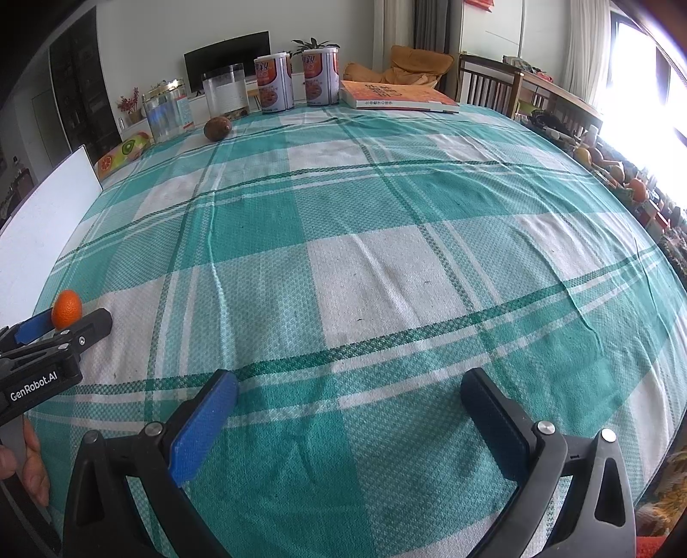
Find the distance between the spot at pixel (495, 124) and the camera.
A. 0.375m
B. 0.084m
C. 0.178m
A. 0.375m
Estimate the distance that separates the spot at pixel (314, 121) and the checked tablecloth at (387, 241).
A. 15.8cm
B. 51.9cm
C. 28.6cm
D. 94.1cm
C. 28.6cm
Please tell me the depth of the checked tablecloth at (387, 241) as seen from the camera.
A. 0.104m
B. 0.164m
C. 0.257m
B. 0.164m
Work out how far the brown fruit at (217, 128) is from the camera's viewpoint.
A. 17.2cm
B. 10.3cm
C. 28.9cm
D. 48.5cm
C. 28.9cm
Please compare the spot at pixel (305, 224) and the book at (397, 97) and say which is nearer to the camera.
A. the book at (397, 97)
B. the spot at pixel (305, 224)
B. the spot at pixel (305, 224)
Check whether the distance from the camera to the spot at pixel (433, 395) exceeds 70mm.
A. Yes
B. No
A. Yes
